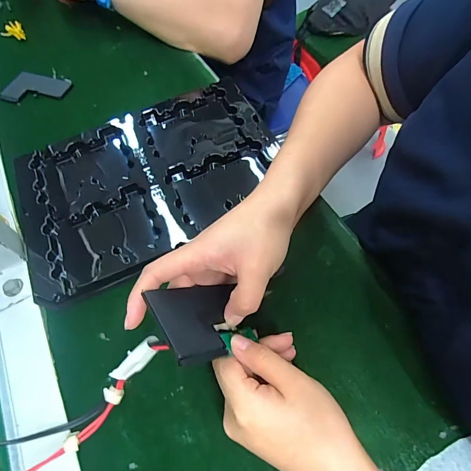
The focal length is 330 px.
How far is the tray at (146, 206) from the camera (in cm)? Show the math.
Endpoints: (23, 238), (274, 137)
Real size ≈ 30.5 cm
Size in pixels = √((274 - 23)² + (238 - 137)²) = 271 px
Depth = focal length · real size / size in pixels = 330 · 30.5 / 271 = 37.1 cm
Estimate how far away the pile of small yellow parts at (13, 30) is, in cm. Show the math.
Endpoints: (0, 33), (25, 33)
Real size ≈ 4.3 cm
Size in pixels = 25 - 0 = 25 px
Depth = focal length · real size / size in pixels = 330 · 4.3 / 25 = 56.8 cm
